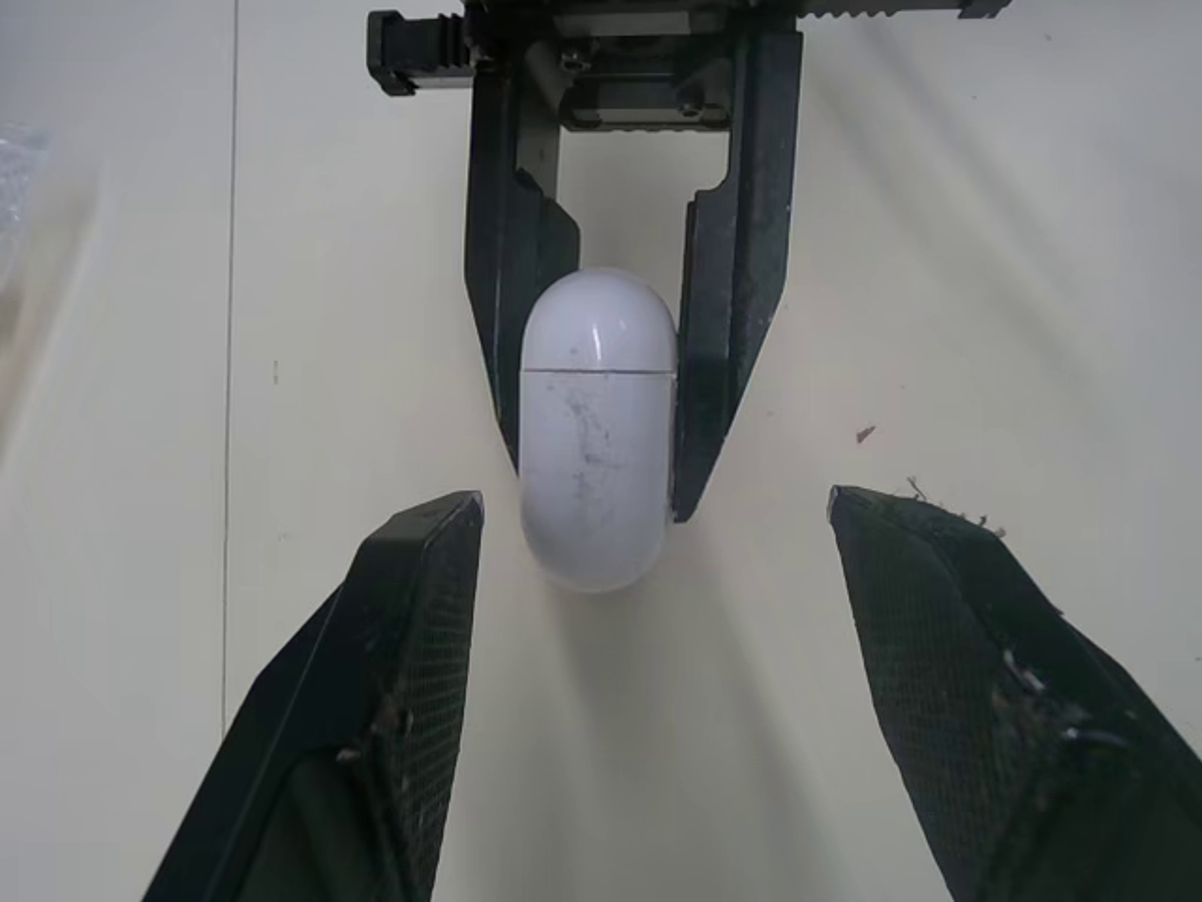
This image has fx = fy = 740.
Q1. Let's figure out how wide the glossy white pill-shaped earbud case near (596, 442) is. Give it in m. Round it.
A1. ~0.02 metres

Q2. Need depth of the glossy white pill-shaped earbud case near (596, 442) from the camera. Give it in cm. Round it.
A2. ~10 centimetres

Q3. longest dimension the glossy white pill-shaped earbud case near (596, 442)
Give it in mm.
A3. ~45 millimetres

